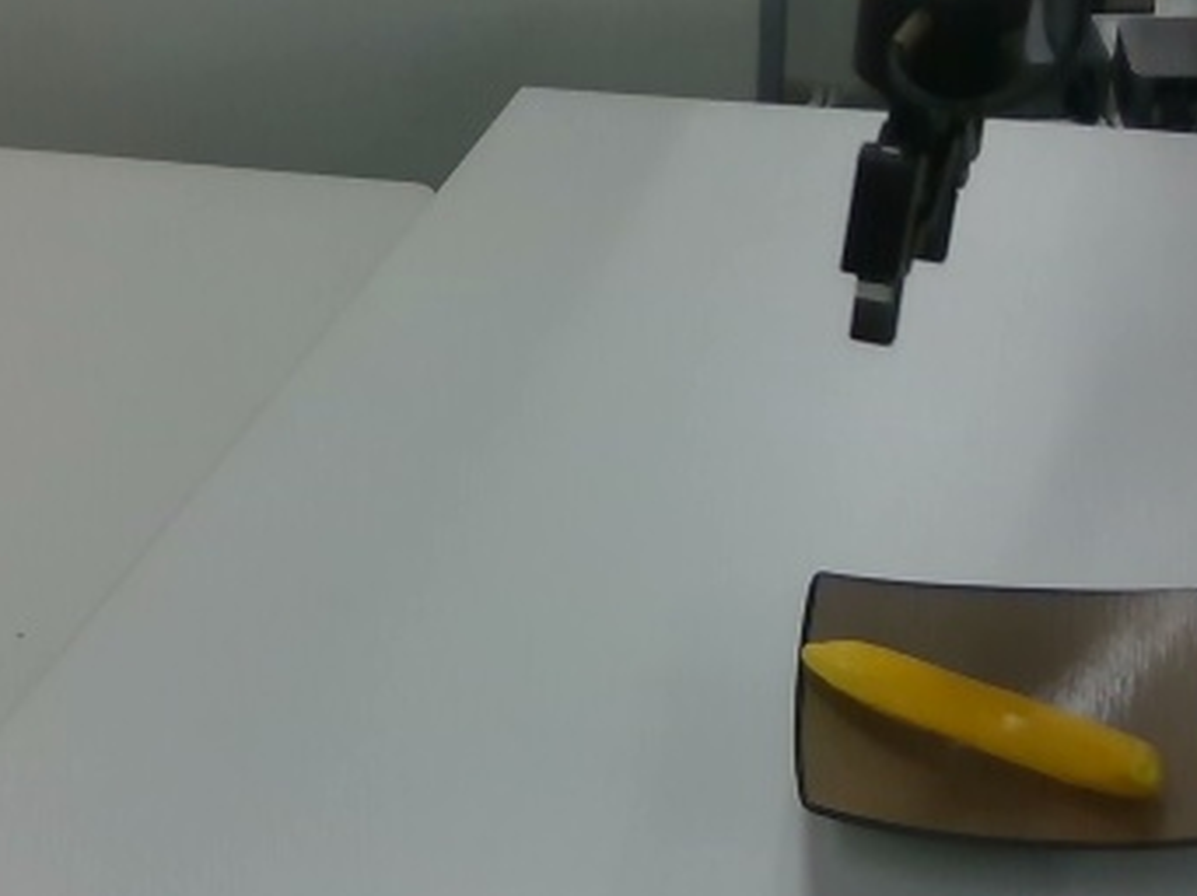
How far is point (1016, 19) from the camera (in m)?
0.937
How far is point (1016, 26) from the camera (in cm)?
94.0
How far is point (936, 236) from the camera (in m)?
1.073
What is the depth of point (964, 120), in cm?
99.6
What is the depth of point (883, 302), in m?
0.995
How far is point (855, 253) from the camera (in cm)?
96.8
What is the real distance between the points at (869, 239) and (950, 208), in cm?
9.8
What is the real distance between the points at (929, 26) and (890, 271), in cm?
10.7
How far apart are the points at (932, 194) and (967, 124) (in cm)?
4.5
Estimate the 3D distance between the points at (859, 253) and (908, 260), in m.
0.025
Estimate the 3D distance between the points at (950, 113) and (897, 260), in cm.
8.1
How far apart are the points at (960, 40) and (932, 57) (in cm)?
1.4
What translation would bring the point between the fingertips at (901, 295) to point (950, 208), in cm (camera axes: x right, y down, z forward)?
2.7, -4.5, 0.9
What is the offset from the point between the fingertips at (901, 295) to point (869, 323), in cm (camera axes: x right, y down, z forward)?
-2.5, 2.1, -4.5
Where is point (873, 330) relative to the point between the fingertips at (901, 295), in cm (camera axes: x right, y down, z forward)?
-2.4, 2.4, -4.6
